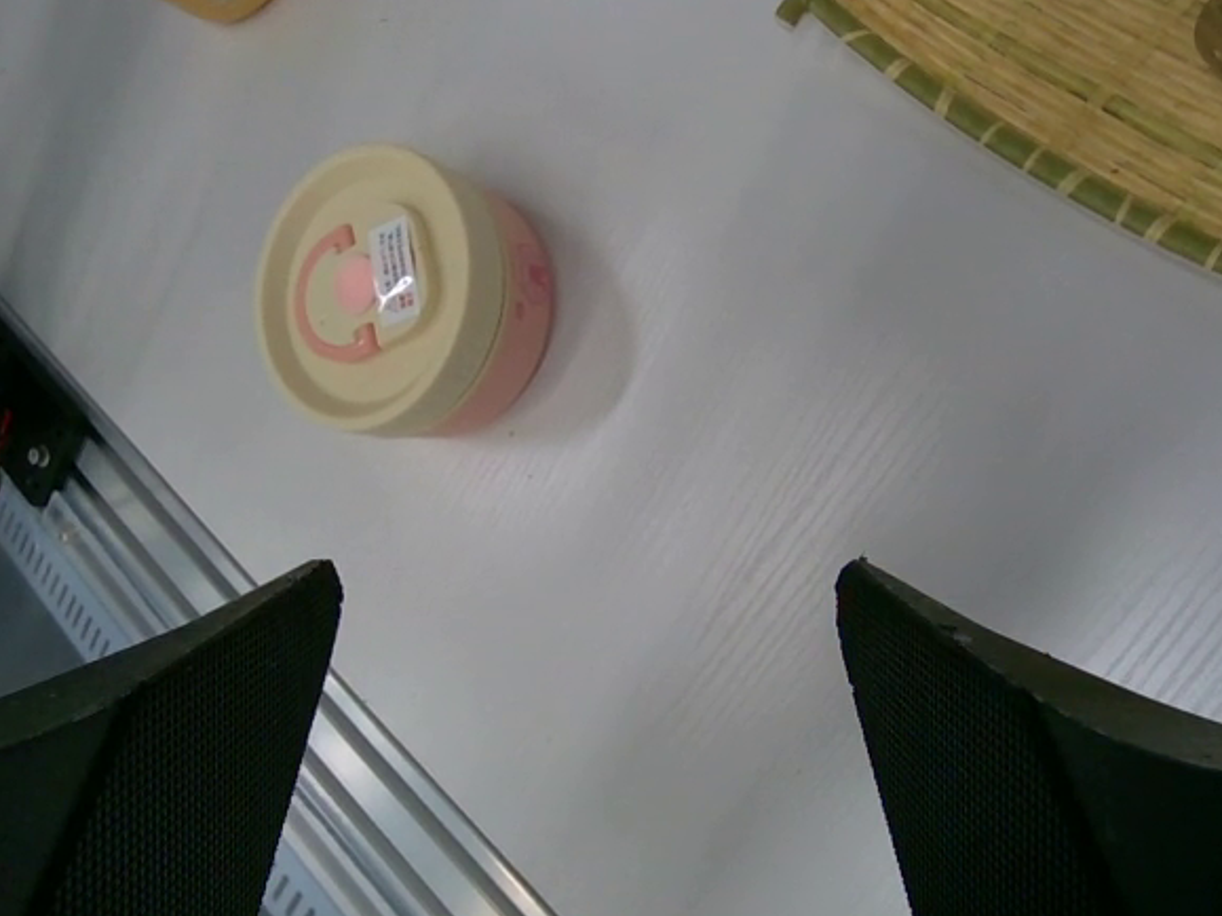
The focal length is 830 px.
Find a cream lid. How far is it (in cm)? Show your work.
Position in the image: (380, 277)
Edge pixels: (336, 424), (424, 158)
Apparent span = √((424 − 336)² + (424 − 158)²) = 280 px
Real span ≈ 10.9 cm
Distance = focal length × real span / apparent span = 830 × 10.9 / 280 = 32.3 cm
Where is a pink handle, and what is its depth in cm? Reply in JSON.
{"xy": [338, 241], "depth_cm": 33.2}
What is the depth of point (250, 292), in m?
0.450
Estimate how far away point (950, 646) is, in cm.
10.3
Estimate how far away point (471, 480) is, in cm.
37.8
